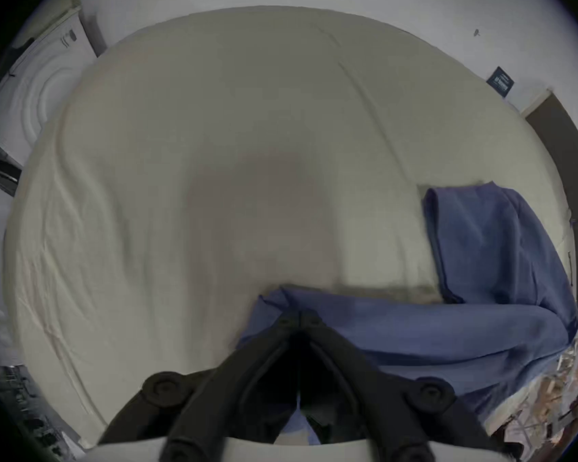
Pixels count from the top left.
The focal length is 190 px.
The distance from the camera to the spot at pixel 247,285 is 11cm.
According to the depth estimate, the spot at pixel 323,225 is 13cm from the camera.
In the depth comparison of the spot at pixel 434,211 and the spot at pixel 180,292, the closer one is the spot at pixel 180,292.
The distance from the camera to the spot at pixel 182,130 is 14cm.
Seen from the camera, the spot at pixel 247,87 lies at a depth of 16cm.
